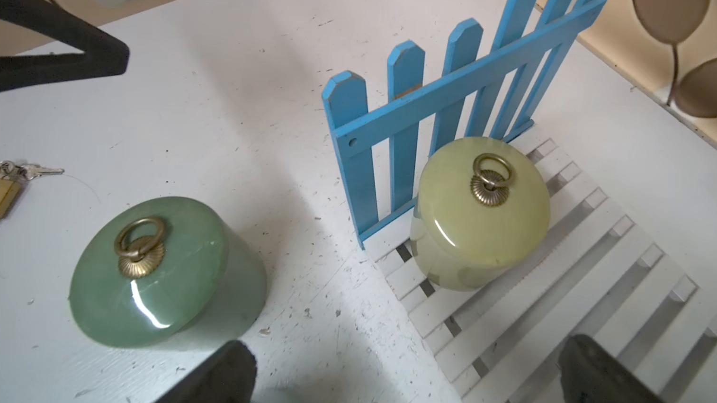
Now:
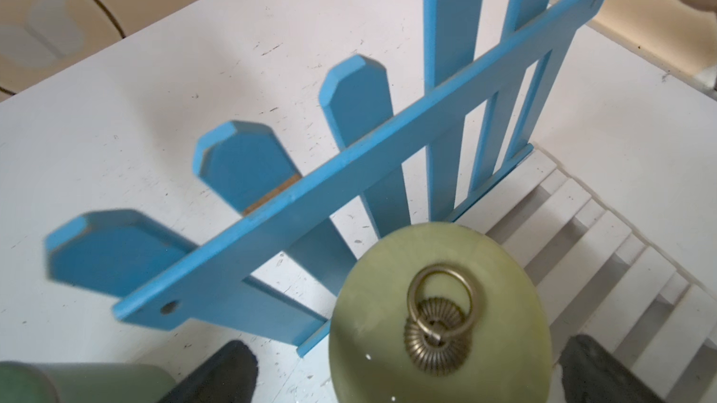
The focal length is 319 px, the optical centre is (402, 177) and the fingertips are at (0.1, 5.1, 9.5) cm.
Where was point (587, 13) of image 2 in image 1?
[584, 24]
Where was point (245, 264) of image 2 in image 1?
[382, 130]
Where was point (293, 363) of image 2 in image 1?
[348, 252]
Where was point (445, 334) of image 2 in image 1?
[496, 184]
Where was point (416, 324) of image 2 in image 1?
[478, 178]
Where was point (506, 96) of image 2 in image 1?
[529, 69]
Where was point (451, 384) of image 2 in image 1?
[496, 212]
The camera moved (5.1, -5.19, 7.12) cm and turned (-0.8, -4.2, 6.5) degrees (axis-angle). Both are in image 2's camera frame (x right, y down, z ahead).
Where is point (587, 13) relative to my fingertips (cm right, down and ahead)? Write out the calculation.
Same point in image 1: (584, 24)
Lens distortion: small, but non-square pixels can throw off triangulation
Estimated depth ≈ 14.5 cm
Right of the camera ≈ 8.4 cm
Down from the camera ≈ -7.0 cm
Offset = (right, down, depth) - fingertips = (8.4, -7.0, 14.5) - (0.1, 5.1, 9.5) = (8.3, -12.1, 5.0) cm
Between the fingers? no
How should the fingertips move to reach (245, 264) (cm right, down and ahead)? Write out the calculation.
Same point in image 1: (382, 130)
Lens distortion: small
Corrected for the turn = (382, 130) rotated by (0.8, 4.2, -6.5) degrees = (400, 127)
Parallax in x = 400 - 245 = 155 px
Pixels from centre = 400 - 402 = -2 px
Depth = (focal length × move right - pixels from centre × move ahead) / parallax = (319 × 5.1 - (-2) × 7.12) / 155 = (1626.9 - (-14.24)) / 155 = 1641.14 / 155 = 10.6 cm
Right of the camera ≈ -5.2 cm
Down from the camera ≈ 2.7 cm
Offset = (right, down, depth) - fingertips = (-5.2, 2.7, 10.6) - (0.1, 5.1, 9.5) = (-5.3, -2.4, 1.1) cm
Between the fingers? no
